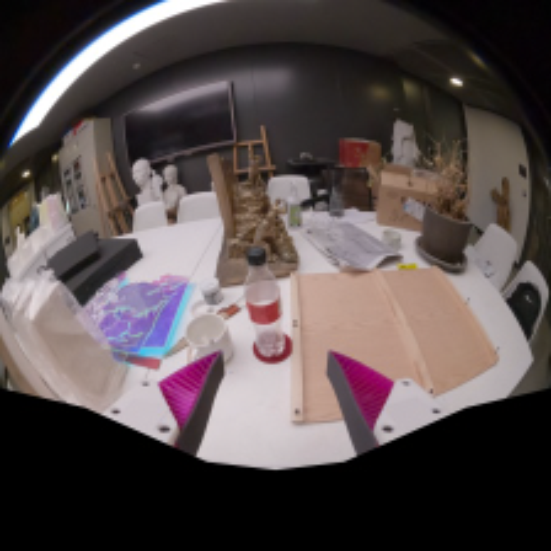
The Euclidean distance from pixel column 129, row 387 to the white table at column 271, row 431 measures 34 cm.
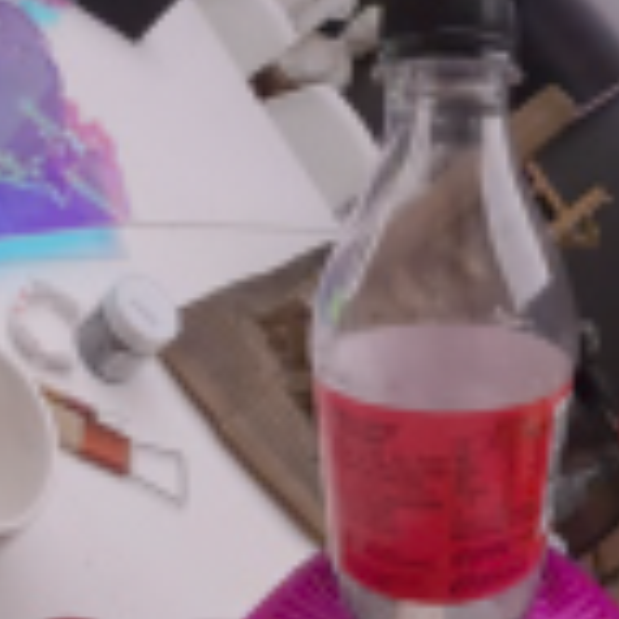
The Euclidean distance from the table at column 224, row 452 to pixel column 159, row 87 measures 56 cm.
